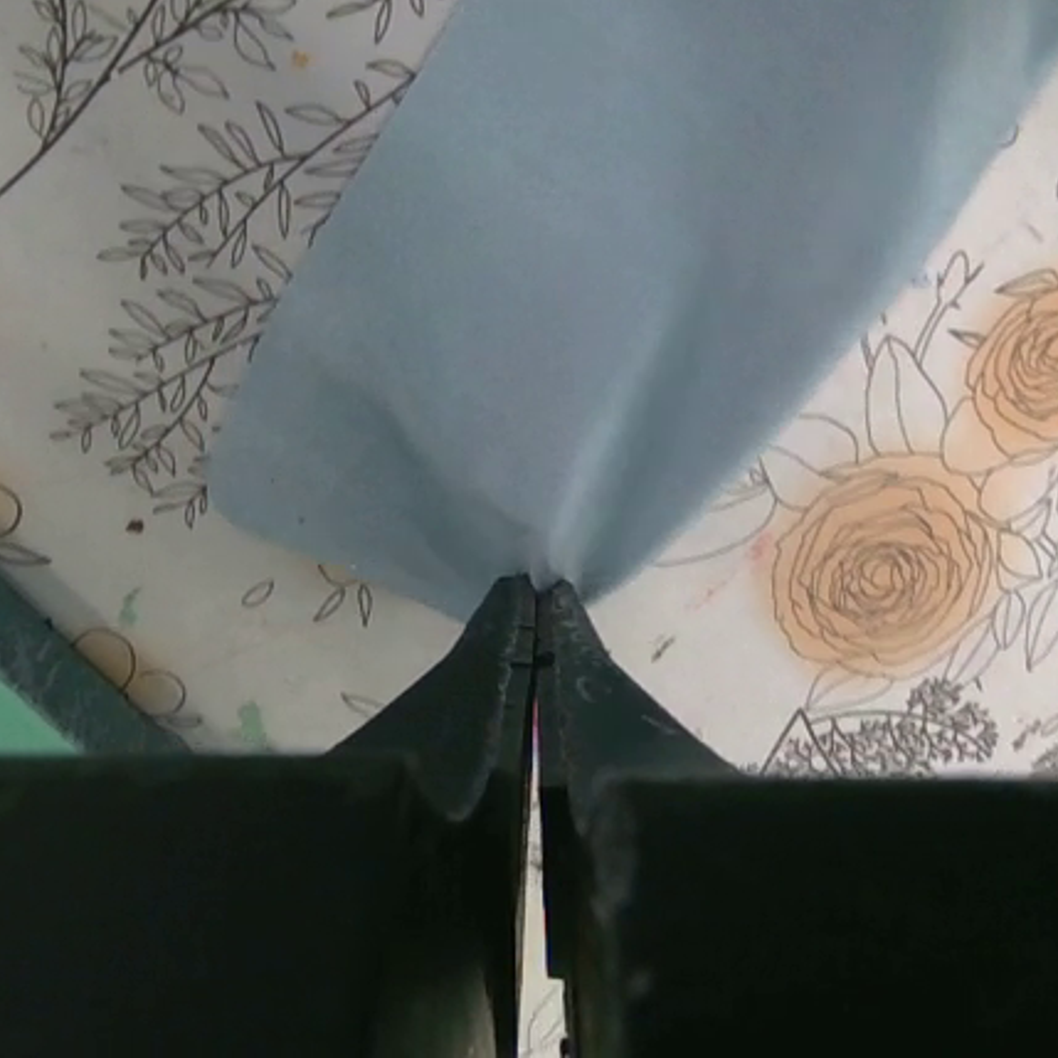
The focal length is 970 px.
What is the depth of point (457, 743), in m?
0.083
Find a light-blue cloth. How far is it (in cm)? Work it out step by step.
Location: (704, 119)
Endpoints: (426, 69), (841, 348)
Span in pixels = sqrt((841 - 426)^2 + (348 - 69)^2) = 500 px
True span: about 7.2 cm
Distance from the camera = focal length * true span / span in pixels = 970 * 7.2 / 500 = 14.0 cm
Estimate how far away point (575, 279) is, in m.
0.136
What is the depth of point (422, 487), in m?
0.145
